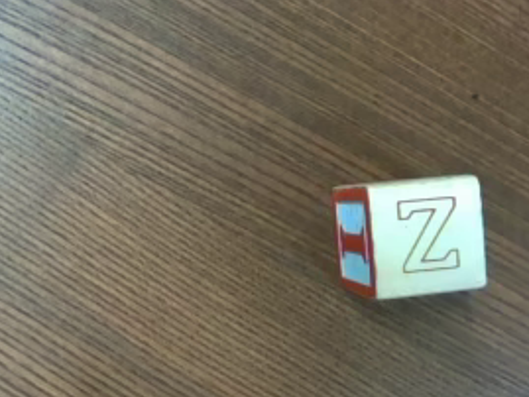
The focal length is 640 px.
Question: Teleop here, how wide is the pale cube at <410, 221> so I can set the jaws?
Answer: Around 1.5 in

